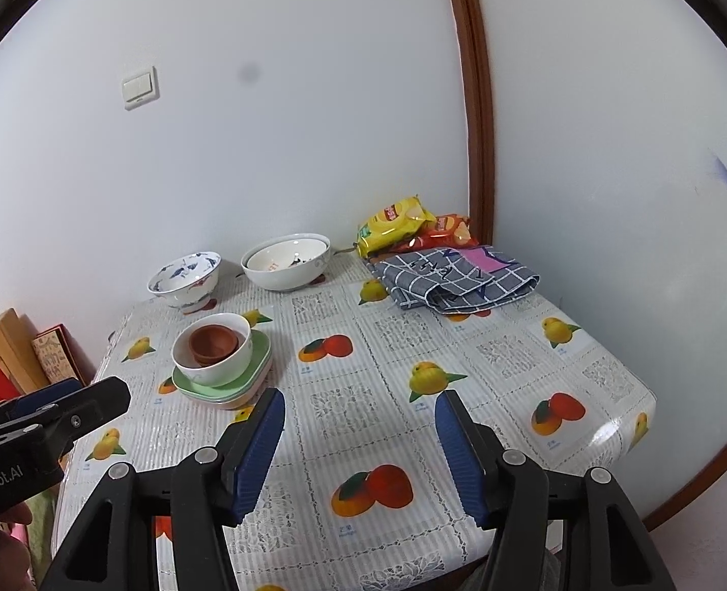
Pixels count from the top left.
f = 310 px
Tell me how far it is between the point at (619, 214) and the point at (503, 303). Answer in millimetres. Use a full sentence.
The actual distance between the point at (619, 214) and the point at (503, 303) is close to 294 mm.
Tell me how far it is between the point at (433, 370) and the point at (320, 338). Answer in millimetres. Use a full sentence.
The actual distance between the point at (433, 370) and the point at (320, 338) is close to 186 mm.
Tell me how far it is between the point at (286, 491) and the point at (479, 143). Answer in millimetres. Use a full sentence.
The actual distance between the point at (286, 491) and the point at (479, 143) is close to 849 mm.
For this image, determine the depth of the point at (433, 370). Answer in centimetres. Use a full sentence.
Measured from the camera, the point at (433, 370) is 41.3 cm away.
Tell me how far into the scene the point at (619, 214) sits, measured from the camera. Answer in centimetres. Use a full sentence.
The distance from the camera to the point at (619, 214) is 41.7 cm.
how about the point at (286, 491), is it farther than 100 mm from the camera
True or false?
true
